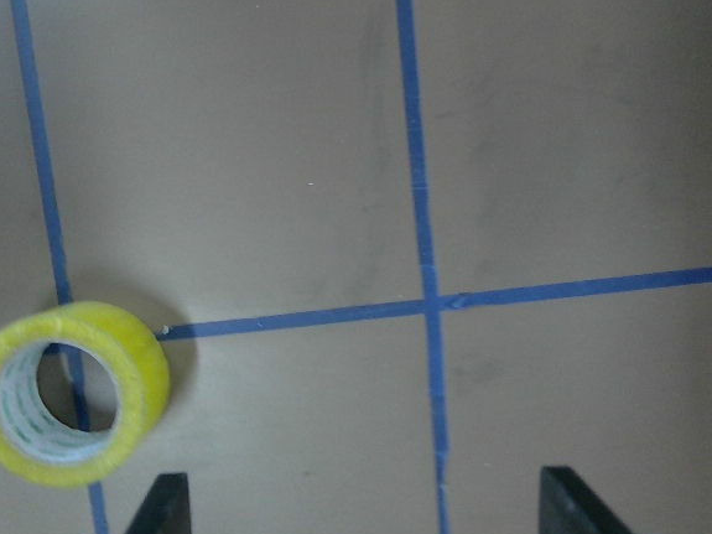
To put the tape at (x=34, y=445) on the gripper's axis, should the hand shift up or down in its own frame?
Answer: down
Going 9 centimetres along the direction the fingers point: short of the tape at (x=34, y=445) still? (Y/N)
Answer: Y
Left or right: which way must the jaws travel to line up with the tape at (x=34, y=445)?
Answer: left
